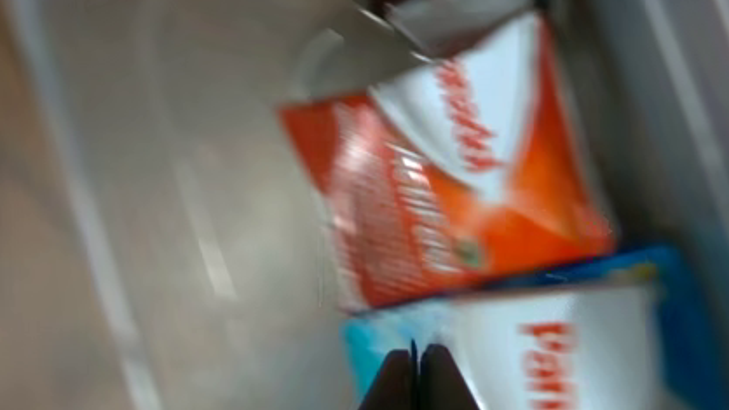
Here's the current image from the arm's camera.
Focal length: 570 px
Q1. Report the depth value at the spot at (246,93).
A) 0.218 meters B) 0.455 meters C) 0.952 meters D) 0.104 meters
A1. A

Q2. From the camera, how far is the spot at (16,349)?
A) 0.525 meters B) 1.030 meters C) 0.267 meters
A2. C

Q3. What's the distance from my viewpoint to the spot at (84,156)?
A) 0.245 meters B) 0.149 meters
A3. A

Q4. Please identify which of the spot at (581,91) and the spot at (112,346) is nearest the camera.
A) the spot at (112,346) B) the spot at (581,91)
A4. B

Q5. Measured from the camera, is the spot at (592,297) farther than the spot at (28,184)?
A) No B) Yes
A5. A

